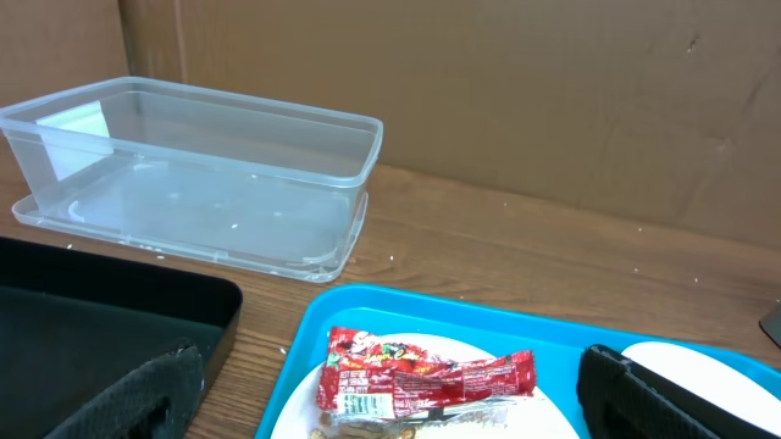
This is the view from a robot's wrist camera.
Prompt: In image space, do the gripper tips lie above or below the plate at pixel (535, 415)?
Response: Above

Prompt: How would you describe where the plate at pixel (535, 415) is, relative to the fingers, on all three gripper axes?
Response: Right by 9.5 centimeters, then down by 15.6 centimeters, then forward by 10.5 centimeters

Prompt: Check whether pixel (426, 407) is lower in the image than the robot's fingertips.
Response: Yes

